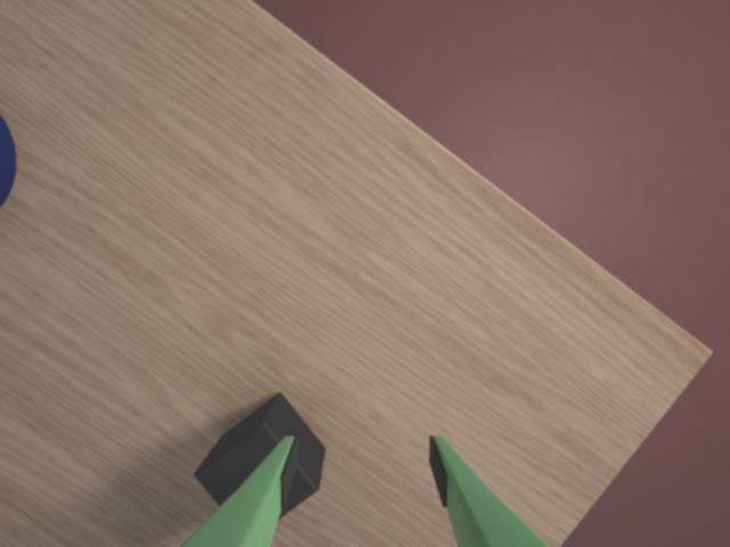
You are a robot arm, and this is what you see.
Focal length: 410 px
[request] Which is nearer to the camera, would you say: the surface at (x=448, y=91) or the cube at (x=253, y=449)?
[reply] The cube at (x=253, y=449).
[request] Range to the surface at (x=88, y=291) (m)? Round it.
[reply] About 0.25 metres.
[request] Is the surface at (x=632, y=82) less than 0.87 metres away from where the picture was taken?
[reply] Nope.
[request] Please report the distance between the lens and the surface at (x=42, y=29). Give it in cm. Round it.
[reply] About 24 centimetres.
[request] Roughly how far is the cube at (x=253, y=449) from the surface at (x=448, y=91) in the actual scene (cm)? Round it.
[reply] About 117 centimetres.
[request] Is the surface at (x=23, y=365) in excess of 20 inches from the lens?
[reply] Nope.
